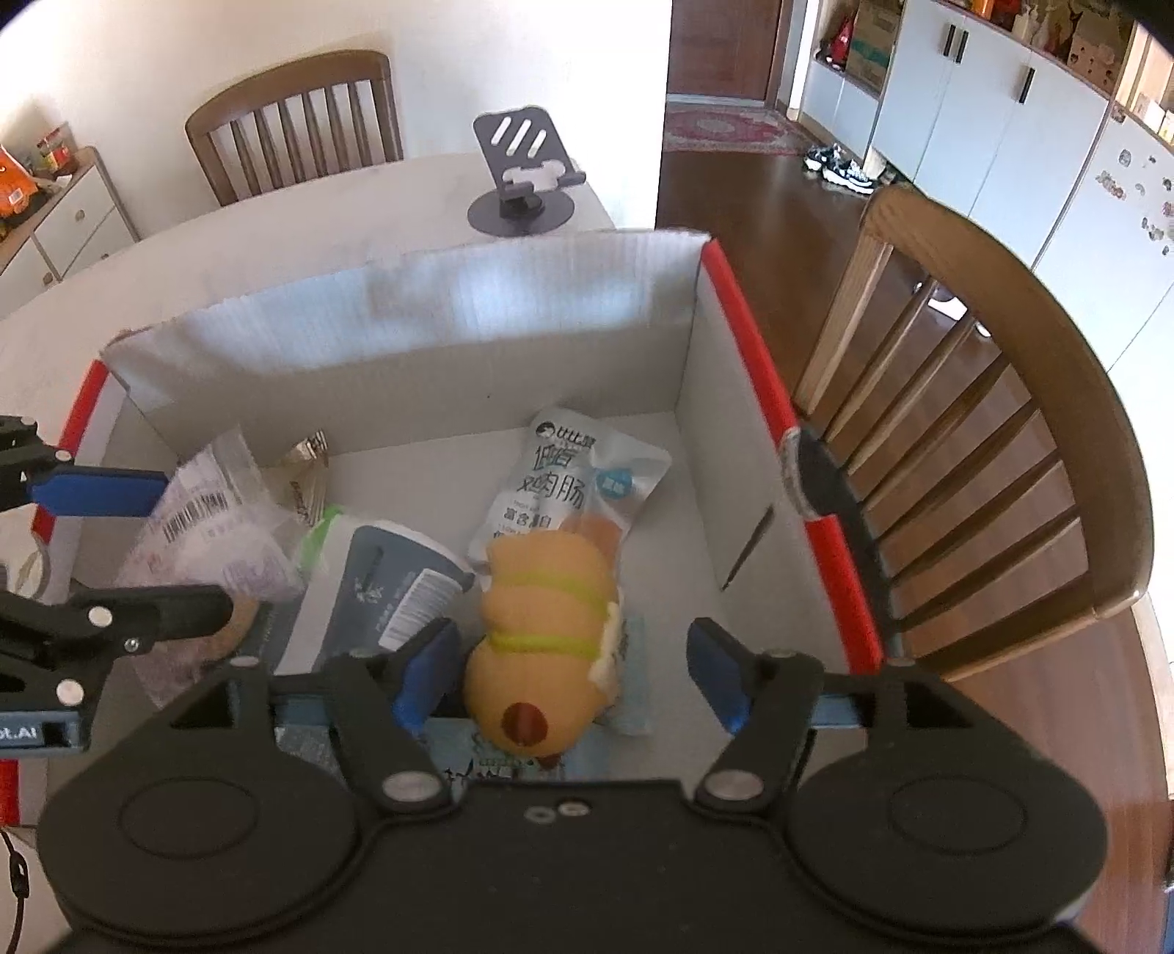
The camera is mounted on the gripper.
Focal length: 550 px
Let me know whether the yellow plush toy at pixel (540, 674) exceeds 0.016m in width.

yep

